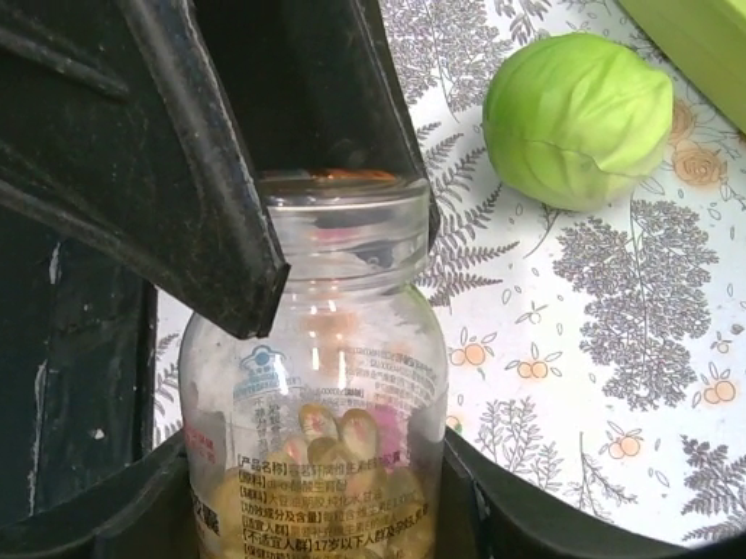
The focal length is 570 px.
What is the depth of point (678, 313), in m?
0.318
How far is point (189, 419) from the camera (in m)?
0.100
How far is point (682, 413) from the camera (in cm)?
30.2
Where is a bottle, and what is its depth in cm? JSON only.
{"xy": [313, 420], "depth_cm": 9.0}
